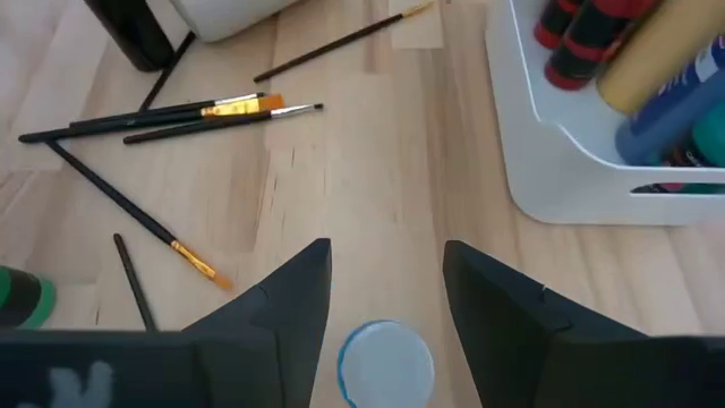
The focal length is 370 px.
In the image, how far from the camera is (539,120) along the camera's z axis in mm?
186

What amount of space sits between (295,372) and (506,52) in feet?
0.80

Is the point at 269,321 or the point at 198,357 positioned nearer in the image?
the point at 198,357

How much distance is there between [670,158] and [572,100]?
7.4cm

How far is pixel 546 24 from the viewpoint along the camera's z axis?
0.27 metres

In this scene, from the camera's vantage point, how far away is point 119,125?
0.26m

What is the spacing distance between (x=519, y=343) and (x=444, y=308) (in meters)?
0.15

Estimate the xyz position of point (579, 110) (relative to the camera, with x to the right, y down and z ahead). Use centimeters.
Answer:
(15.7, -6.8, 25.9)

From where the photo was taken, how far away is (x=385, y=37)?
294 millimetres

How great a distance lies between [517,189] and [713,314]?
12.6 centimetres

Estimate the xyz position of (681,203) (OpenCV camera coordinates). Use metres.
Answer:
(0.167, -0.001, 0.188)

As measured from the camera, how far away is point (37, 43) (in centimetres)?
29.6

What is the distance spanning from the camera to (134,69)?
0.931ft

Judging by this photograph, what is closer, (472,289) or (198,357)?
(198,357)

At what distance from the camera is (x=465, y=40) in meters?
0.29

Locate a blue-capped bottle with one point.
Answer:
[385, 363]

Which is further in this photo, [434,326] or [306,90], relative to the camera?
[306,90]

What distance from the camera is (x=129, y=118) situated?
25.9cm
